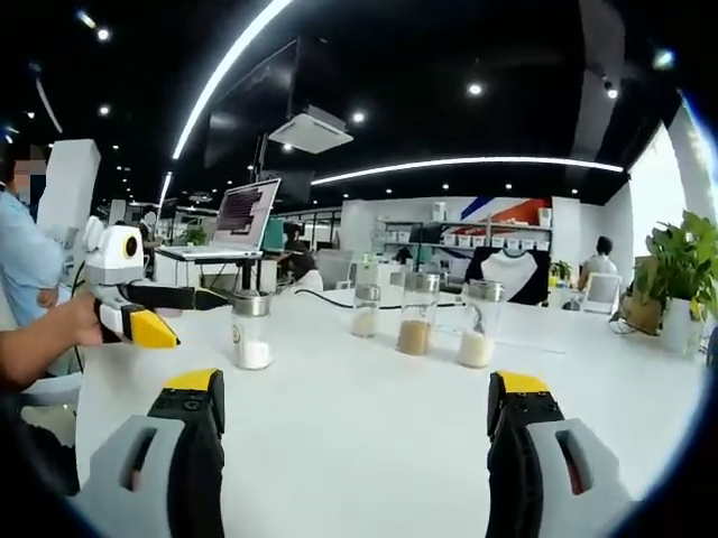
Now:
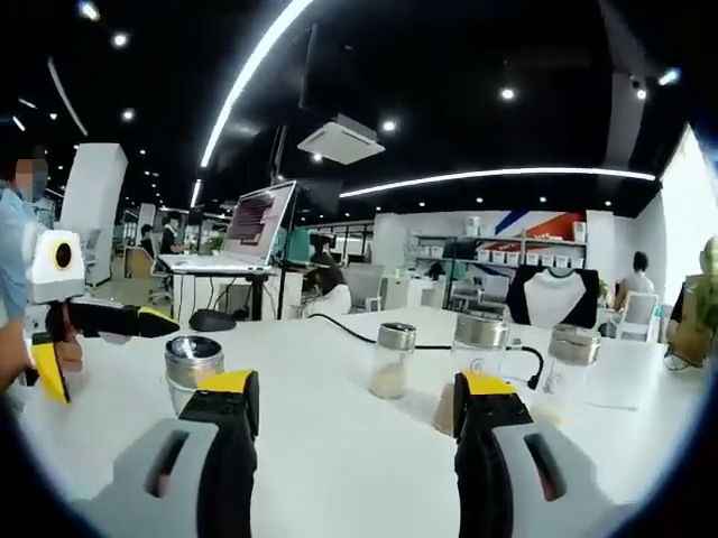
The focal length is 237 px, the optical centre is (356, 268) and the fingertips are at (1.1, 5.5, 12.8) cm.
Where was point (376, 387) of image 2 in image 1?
[357, 330]
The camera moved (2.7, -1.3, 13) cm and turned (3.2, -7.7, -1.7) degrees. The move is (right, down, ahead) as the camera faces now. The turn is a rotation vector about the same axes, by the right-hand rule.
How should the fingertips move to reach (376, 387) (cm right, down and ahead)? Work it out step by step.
Same point in image 1: (357, 330)
Lens distortion: too large to triangulate
Depth by eye ≈ 25.7 cm
Right of the camera ≈ 2.4 cm
Down from the camera ≈ 14.2 cm
Offset = (right, down, depth) − fingertips = (2.4, 14.2, 25.7) − (1.1, 5.5, 12.8) = (1.3, 8.7, 12.9) cm
Would closing now pinch that exact spot? no
